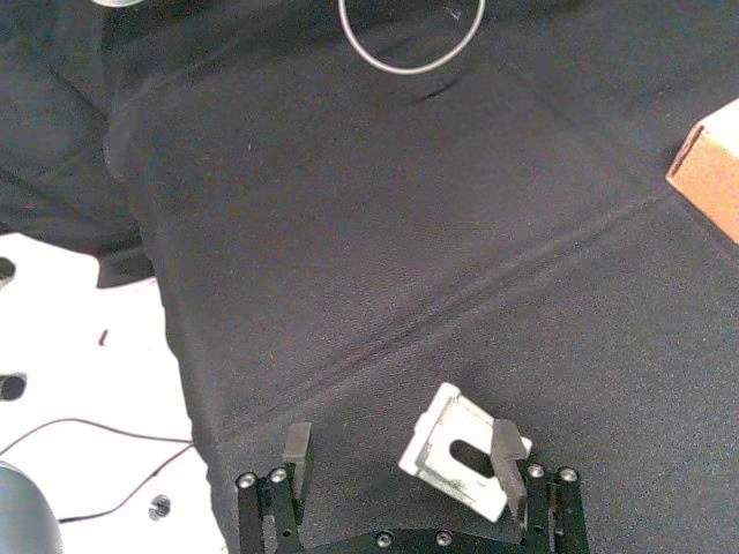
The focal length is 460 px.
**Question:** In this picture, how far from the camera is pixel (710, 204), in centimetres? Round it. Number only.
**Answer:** 21

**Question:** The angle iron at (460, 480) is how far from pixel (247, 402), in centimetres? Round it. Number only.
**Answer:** 11

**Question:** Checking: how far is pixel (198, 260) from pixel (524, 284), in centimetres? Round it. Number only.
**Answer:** 18

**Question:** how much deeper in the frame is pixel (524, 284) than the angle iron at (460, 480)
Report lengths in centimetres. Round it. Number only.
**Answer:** 4

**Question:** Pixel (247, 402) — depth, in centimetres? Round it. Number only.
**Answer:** 23

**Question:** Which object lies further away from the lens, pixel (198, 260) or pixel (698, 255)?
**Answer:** pixel (198, 260)

